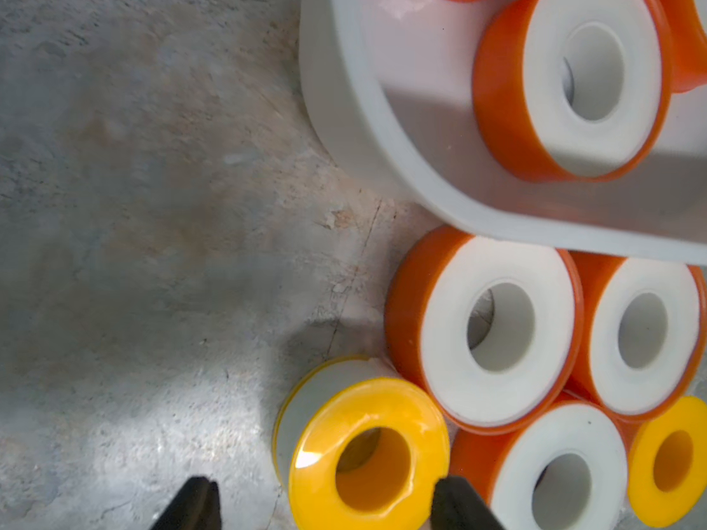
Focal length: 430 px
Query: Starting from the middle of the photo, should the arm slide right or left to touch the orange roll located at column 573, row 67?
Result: right
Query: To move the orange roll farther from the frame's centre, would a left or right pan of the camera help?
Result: left
